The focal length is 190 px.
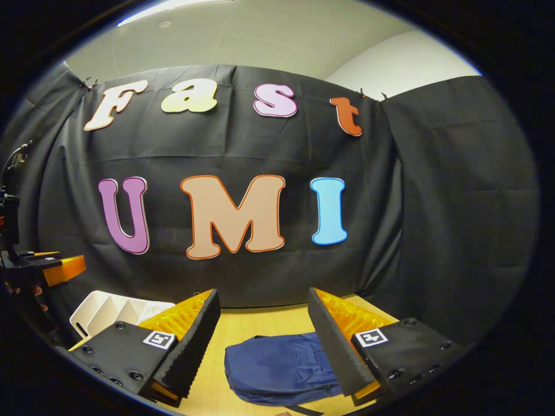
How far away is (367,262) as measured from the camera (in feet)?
2.42

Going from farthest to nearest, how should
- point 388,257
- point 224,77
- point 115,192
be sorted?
1. point 388,257
2. point 224,77
3. point 115,192

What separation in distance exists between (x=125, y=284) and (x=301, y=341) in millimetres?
651

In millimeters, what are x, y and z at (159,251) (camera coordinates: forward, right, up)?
(496, -379, -159)

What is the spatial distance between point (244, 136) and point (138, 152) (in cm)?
38.7

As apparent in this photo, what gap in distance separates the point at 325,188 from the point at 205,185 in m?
0.44

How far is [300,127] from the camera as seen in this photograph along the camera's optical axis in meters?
0.67

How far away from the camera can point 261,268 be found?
0.60m

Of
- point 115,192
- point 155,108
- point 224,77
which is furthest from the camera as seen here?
point 224,77

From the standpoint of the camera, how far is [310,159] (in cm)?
67.7

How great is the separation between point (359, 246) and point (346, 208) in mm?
200

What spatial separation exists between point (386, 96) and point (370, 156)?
567 mm

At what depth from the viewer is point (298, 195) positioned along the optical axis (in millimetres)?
659

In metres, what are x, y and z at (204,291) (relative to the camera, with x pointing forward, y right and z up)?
(0.549, -0.252, -0.331)

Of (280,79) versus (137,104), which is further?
(280,79)

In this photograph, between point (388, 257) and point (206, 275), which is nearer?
point (206, 275)

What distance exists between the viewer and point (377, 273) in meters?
0.74

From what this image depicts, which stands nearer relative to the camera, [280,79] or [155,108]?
[155,108]

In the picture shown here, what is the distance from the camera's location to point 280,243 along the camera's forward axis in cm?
61.8

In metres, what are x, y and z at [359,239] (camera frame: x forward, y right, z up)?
(0.728, 0.352, -0.149)

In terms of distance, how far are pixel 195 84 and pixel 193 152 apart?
14.89 inches

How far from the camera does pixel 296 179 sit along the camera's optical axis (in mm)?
654

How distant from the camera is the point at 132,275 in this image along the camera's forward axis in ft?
1.54
